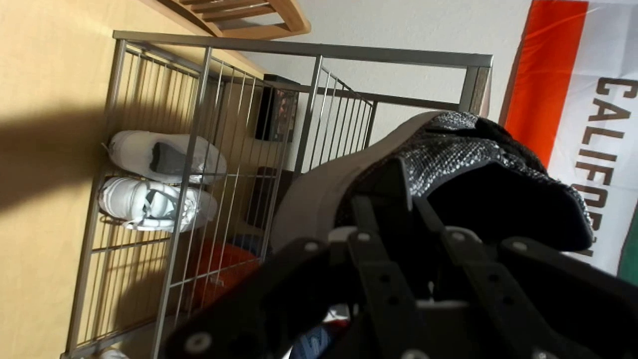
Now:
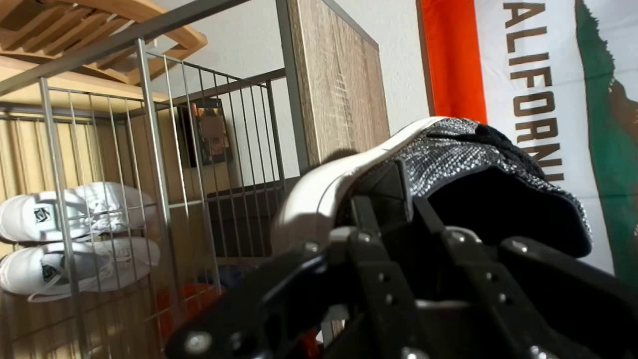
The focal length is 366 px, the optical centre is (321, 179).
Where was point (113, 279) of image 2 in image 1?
hidden
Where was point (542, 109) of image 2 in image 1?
[592, 205]
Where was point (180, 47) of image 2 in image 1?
[285, 26]
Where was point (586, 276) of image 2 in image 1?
on the gripper
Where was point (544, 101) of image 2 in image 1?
[597, 199]
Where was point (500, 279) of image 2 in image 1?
on the gripper
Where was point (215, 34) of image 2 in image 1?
[314, 22]
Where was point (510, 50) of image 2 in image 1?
[584, 143]
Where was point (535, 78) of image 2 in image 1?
[597, 176]
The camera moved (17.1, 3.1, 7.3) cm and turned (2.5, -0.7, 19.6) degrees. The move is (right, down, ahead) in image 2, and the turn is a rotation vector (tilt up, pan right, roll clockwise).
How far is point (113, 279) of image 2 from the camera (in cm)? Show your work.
In image 1: hidden, so can't triangulate
Depth by eye ≈ 73.0 cm
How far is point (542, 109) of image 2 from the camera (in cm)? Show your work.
In image 1: (592, 205)
Lens distortion: small
With the camera's turn undone = (592, 205) rotated by (-2.5, 0.7, -19.6) degrees = (594, 127)
Parallax in x = 594 - 542 = 52 px
Pixels from centre = 594 - 321 = 273 px
Depth = (focal length · move right - pixels from centre · move ahead) / parallax = (366 · 17.1 - 273 · 7.3) / 52 = (6258.6 - 1992.9) / 52 = 4265.7 / 52 = 82.0 cm
